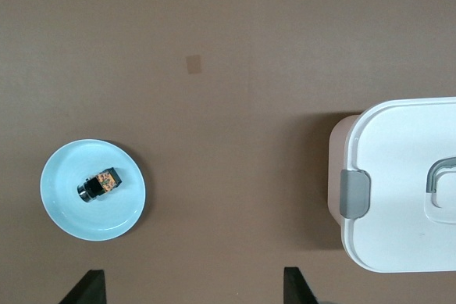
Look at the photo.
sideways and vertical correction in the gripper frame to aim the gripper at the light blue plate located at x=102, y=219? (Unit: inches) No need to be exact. 8 inches to the left, 3 inches down
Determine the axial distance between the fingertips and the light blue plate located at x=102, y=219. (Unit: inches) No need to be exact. approximately 15 inches
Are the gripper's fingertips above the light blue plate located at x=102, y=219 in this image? no
